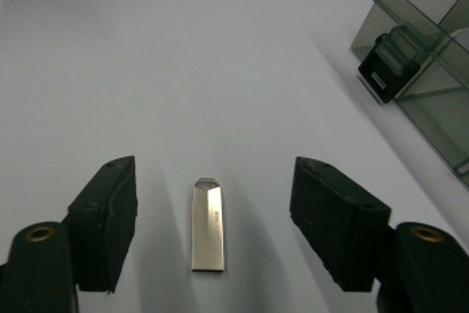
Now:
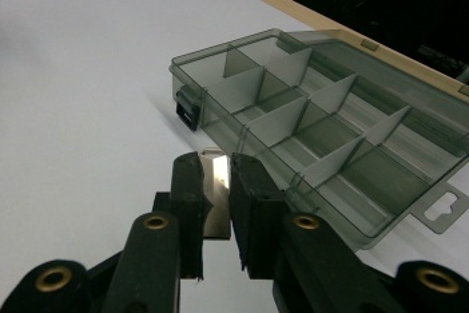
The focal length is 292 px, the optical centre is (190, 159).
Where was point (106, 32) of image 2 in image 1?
out of view
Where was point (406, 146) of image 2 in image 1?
out of view
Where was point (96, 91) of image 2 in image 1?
[242, 19]
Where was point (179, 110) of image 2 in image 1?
[366, 67]
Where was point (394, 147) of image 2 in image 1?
out of view
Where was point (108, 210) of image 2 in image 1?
[246, 192]
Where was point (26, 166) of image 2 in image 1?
[141, 99]
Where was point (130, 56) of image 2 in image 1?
out of view
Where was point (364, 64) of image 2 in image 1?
out of view
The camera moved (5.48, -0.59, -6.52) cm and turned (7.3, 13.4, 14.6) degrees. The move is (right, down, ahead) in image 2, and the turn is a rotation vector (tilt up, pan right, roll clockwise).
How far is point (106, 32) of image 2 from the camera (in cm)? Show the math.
Match in image 1: out of view, so can't triangulate
Estimated depth ≈ 35.3 cm
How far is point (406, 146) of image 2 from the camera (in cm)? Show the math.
Match in image 1: out of view, so can't triangulate
Estimated depth ≈ 23.8 cm
